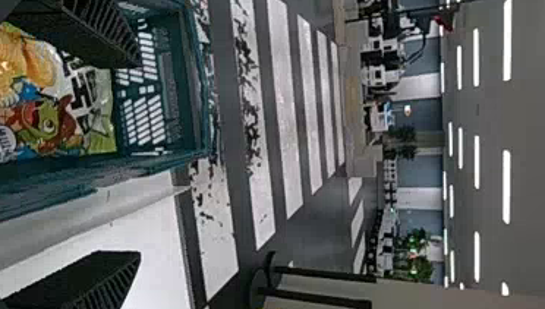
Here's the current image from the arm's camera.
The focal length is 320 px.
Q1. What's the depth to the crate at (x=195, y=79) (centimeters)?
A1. 40.5 cm.

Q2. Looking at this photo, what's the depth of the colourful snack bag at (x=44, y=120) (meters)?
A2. 0.329 m.

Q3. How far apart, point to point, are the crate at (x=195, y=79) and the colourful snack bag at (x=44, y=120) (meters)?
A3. 0.174 m.

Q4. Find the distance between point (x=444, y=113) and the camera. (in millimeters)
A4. 12966 mm.

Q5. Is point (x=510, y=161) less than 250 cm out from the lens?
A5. No.

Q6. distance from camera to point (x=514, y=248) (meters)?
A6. 5.115 m.

